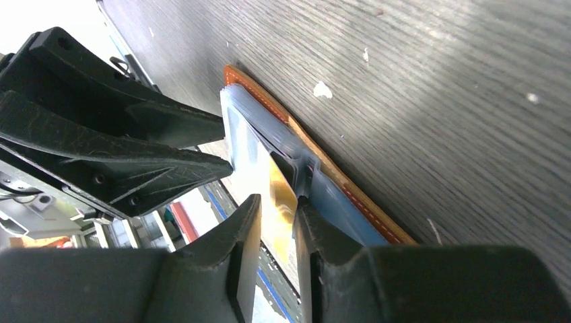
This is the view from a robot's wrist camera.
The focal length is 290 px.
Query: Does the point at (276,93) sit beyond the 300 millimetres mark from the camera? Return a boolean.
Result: false
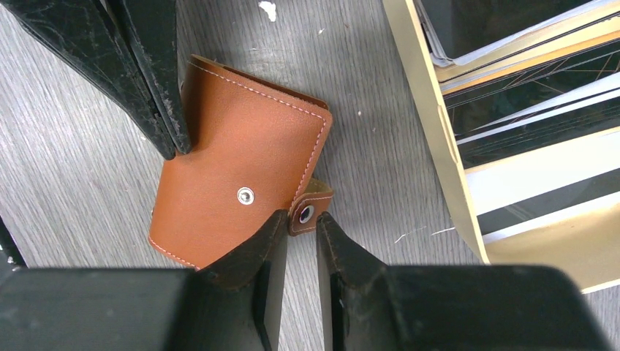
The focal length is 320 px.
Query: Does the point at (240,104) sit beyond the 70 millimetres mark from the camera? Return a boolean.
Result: true
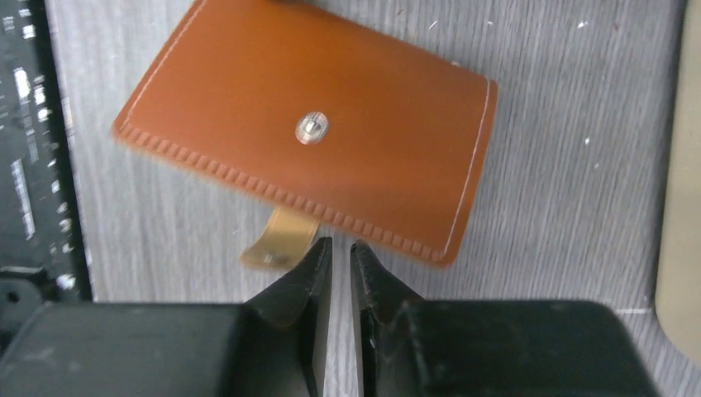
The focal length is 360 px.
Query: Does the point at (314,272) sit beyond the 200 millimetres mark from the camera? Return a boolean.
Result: false
